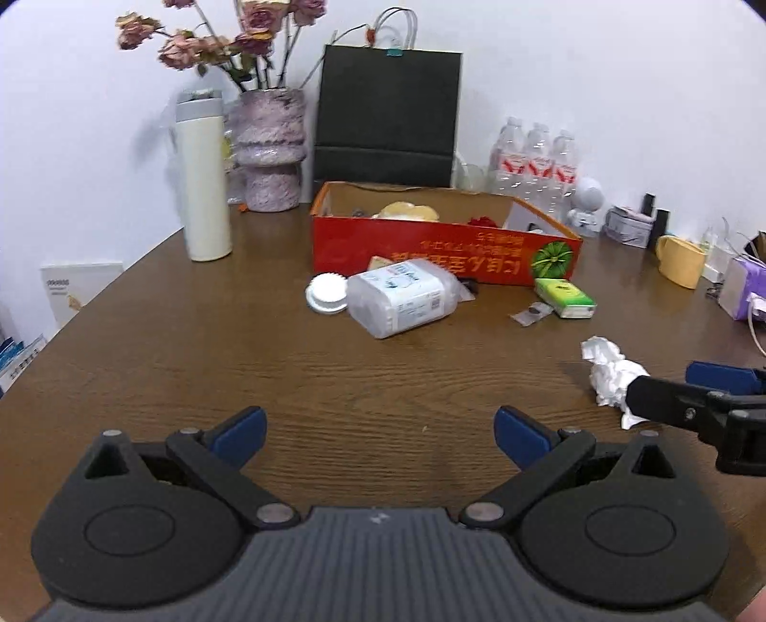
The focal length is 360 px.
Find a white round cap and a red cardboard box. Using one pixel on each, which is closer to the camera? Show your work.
White round cap: at (325, 292), depth ≈ 32.7 cm
Red cardboard box: at (509, 255), depth ≈ 39.3 cm
Depths: 32.7 < 39.3
Answer: white round cap
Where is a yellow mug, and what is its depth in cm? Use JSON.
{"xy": [682, 260], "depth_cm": 49.1}
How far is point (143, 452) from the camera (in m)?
0.08
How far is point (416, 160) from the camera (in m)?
0.59
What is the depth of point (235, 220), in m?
0.59
